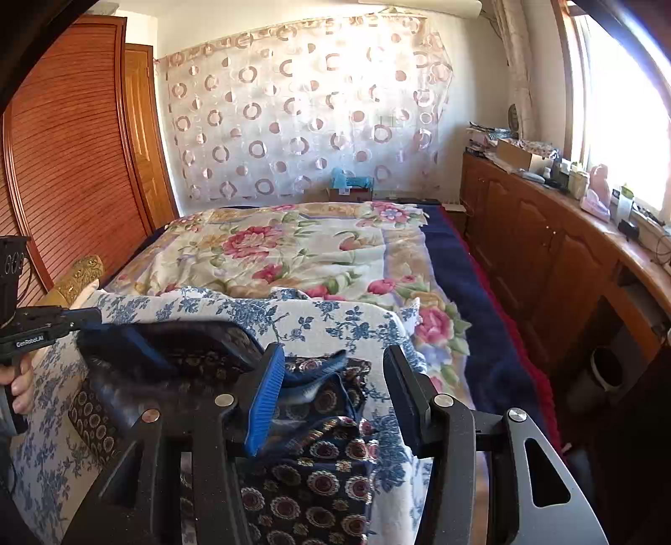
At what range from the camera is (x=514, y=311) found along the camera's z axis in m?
1.031

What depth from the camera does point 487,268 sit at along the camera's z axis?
1243mm

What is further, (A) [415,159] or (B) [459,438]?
(A) [415,159]

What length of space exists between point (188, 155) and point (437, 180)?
1897 millimetres

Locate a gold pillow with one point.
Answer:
(75, 276)

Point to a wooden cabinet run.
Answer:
[545, 234]

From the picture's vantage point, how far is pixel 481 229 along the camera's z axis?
4.268ft

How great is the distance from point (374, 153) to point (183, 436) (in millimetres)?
1906

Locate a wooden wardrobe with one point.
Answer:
(71, 168)

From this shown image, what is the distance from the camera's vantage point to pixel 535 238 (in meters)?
0.870

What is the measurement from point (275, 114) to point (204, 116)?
53.8cm

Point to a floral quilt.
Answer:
(314, 247)

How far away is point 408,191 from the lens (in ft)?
5.929

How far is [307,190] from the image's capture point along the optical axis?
5.891 feet

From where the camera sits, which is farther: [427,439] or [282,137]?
[282,137]

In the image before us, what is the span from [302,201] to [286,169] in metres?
0.264

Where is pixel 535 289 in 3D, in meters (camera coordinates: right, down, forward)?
(0.873, 0.010, 0.884)

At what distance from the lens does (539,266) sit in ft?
2.810

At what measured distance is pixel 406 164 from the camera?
1.698 metres

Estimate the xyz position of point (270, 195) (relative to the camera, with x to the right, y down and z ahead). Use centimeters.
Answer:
(-46.0, -66.8, 180.2)

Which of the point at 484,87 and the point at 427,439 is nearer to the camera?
the point at 427,439
